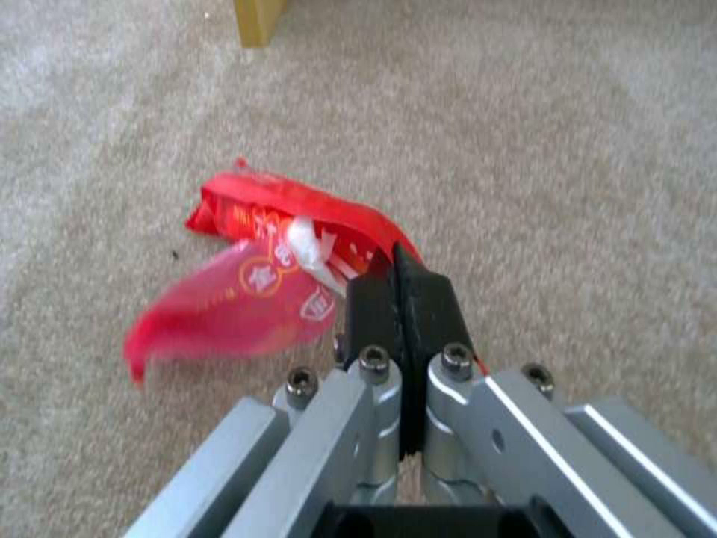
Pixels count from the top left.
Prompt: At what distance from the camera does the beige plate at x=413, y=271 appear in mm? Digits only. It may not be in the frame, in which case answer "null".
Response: null

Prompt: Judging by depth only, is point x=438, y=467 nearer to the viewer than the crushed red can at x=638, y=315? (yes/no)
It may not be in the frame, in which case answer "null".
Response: null

